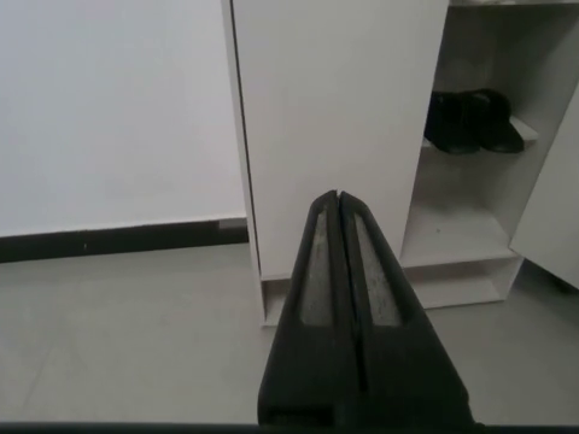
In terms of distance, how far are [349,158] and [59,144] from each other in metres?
0.66

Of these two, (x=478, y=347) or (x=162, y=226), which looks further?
(x=162, y=226)

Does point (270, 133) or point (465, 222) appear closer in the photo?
point (270, 133)

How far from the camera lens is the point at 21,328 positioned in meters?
0.90

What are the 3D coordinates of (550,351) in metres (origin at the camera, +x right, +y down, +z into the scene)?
(0.560, 0.289, 0.809)

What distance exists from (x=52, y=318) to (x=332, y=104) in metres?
0.81

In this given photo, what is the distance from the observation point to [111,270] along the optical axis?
101.9 cm

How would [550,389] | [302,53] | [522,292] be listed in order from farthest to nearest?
[522,292], [550,389], [302,53]

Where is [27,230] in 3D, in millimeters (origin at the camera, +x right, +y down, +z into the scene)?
(-655, 35, 1004)

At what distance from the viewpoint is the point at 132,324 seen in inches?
35.05

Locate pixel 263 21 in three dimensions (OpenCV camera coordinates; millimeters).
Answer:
(-31, -235, 474)

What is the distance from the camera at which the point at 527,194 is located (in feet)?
2.50

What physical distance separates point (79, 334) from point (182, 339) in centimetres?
23.4

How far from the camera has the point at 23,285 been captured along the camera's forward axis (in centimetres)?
99.3

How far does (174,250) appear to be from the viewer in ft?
3.44

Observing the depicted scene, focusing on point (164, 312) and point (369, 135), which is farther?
point (164, 312)

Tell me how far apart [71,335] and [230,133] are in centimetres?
56.9

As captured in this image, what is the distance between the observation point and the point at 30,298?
3.153 ft

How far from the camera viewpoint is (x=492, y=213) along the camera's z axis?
2.959 ft

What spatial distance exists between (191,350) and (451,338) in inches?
22.12

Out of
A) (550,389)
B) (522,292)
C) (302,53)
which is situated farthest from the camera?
(522,292)

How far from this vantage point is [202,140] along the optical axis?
0.91 meters

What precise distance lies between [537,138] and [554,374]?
0.48 meters
